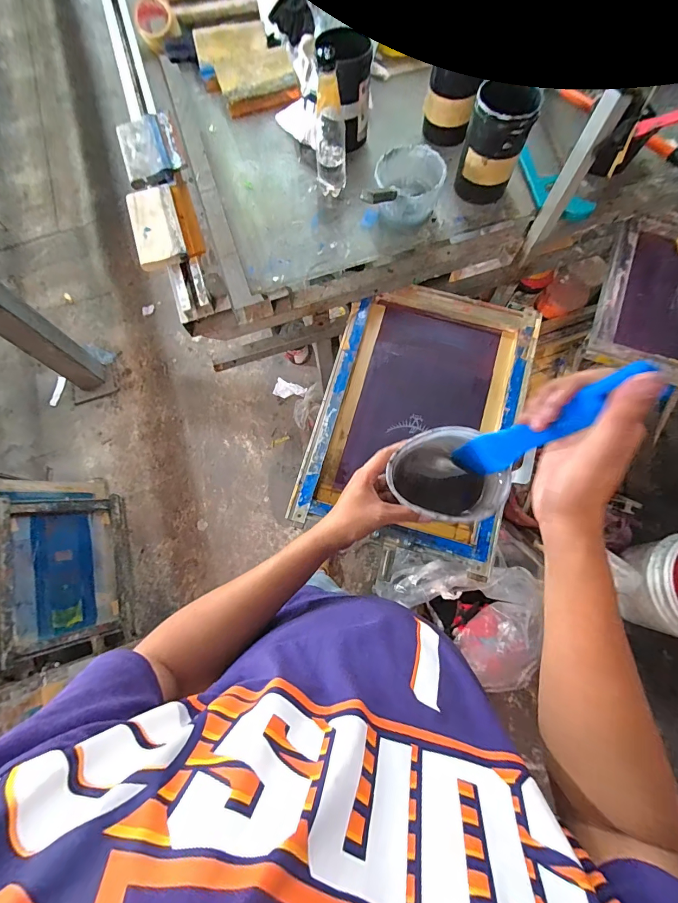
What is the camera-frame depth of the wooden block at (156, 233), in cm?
72.0
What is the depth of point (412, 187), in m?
0.676
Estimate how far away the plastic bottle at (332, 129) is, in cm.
67.5
